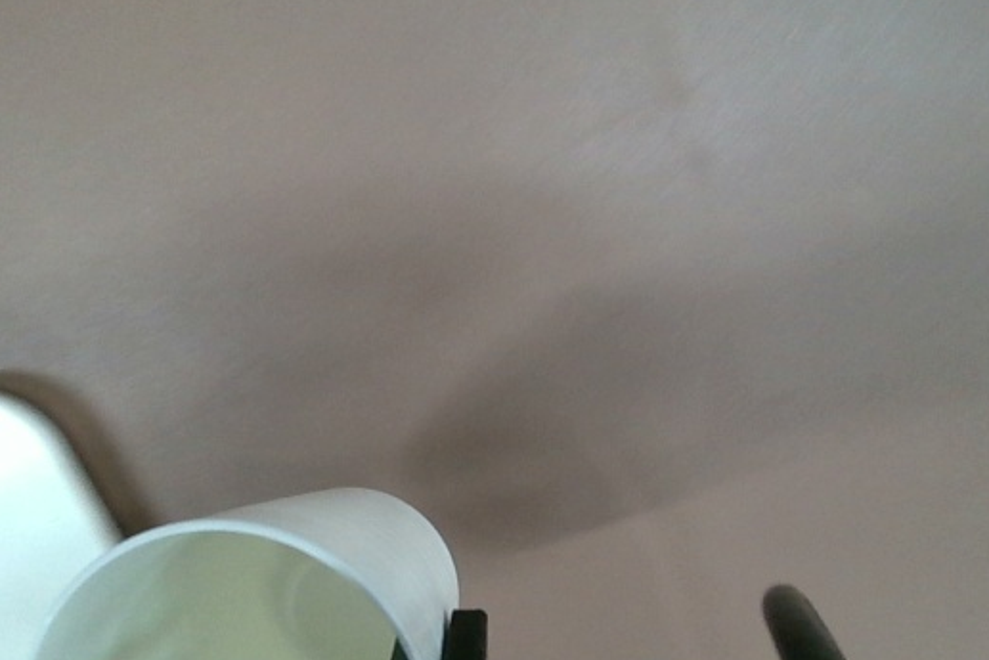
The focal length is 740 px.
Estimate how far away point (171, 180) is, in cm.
23.2
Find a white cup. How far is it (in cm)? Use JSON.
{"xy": [261, 609], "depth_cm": 19.7}
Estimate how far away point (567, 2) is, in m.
0.215
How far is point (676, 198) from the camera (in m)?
0.227
